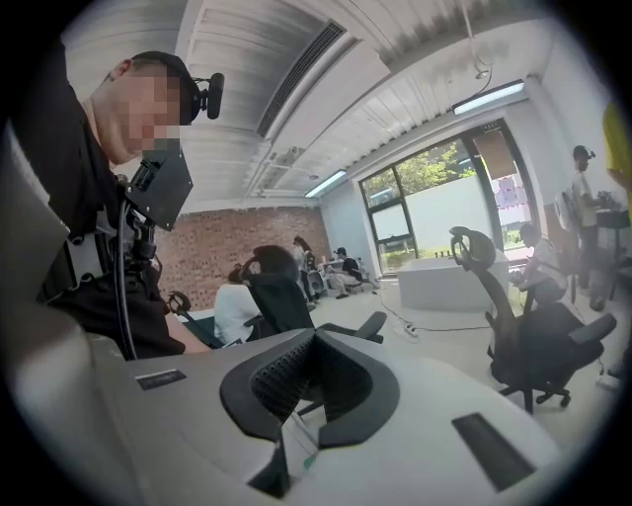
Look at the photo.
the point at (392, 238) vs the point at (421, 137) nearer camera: point at (421, 137)
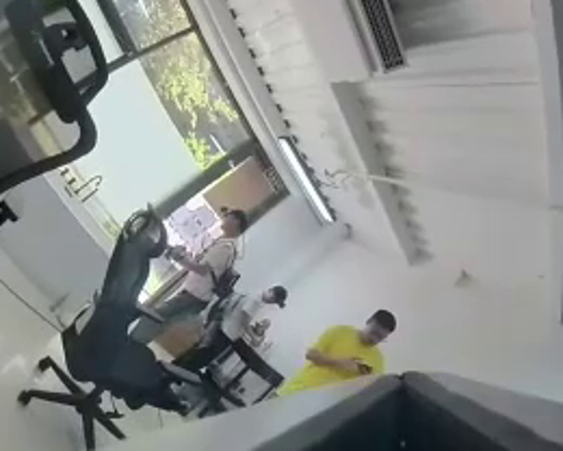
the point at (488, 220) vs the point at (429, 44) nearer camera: point at (429, 44)
